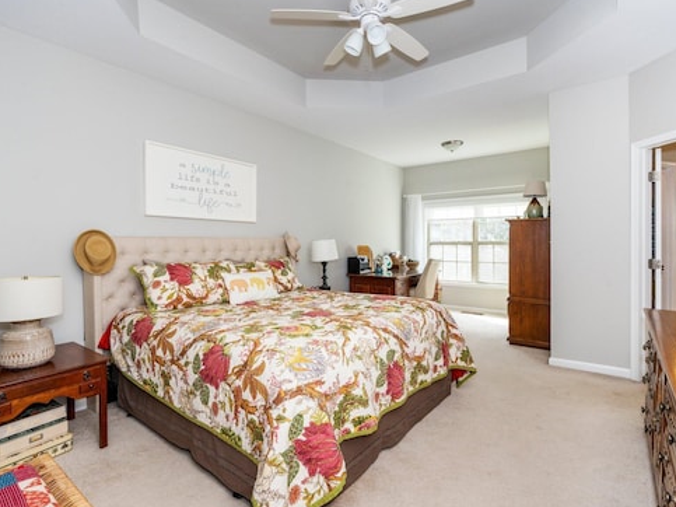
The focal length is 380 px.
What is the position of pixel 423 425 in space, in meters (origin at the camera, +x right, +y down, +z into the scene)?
(0.55, 1.13, 2.57)

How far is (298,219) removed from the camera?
4.57m

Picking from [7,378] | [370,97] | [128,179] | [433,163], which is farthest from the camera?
[433,163]

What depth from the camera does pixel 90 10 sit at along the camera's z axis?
220 cm

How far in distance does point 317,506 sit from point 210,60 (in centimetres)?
305

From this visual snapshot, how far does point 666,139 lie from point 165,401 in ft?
13.0

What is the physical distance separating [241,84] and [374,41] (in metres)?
1.46

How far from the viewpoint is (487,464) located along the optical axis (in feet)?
6.93

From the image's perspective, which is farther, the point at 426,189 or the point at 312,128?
the point at 426,189

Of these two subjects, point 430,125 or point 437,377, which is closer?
point 437,377

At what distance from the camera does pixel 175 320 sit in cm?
234

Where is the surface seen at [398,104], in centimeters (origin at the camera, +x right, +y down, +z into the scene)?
(61, -153, 392)

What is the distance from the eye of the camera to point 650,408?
2218 millimetres

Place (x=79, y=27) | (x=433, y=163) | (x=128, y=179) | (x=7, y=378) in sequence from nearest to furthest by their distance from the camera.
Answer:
(x=7, y=378)
(x=79, y=27)
(x=128, y=179)
(x=433, y=163)

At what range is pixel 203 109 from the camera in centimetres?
349

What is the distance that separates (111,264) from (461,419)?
270 cm

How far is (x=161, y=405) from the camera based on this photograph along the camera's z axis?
2.27m

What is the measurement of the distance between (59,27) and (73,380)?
7.18 feet

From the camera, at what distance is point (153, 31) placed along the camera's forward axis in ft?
8.48

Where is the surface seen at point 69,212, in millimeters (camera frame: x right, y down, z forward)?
(-1914, -296, 2633)

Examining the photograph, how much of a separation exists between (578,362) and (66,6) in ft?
15.7

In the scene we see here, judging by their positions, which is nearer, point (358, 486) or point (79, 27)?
point (358, 486)

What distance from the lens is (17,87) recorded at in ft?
7.76
